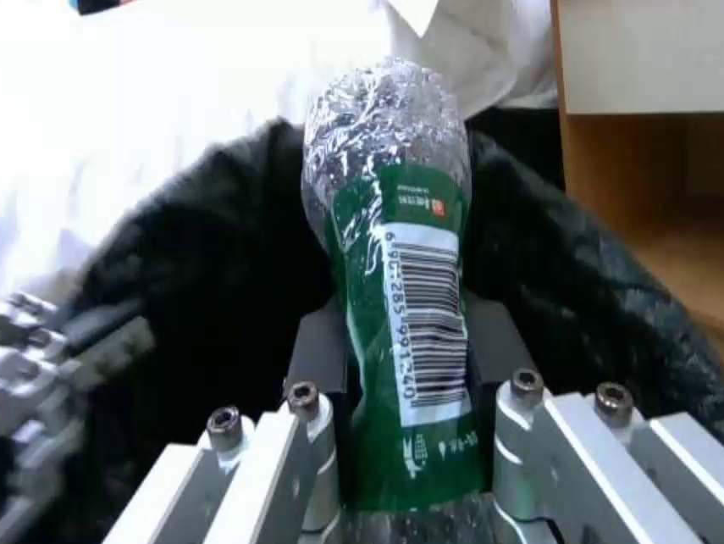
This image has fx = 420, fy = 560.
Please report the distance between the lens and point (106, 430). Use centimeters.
Approximately 17.5 cm
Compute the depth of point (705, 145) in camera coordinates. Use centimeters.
Approximately 75.6 cm
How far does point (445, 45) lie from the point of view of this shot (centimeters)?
Approximately 57.0 cm
